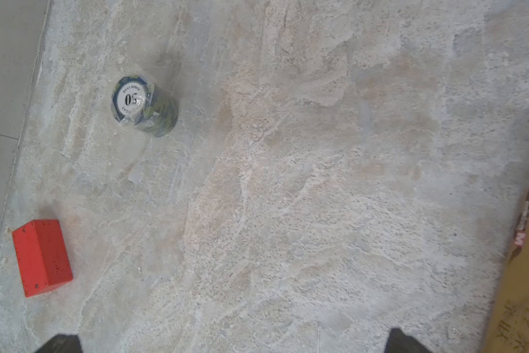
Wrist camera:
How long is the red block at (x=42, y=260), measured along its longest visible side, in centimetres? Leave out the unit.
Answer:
5.8
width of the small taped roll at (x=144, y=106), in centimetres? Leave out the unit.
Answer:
3.4
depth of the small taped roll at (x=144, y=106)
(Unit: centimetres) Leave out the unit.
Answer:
25.6
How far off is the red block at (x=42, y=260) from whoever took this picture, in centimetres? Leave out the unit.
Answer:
28.7
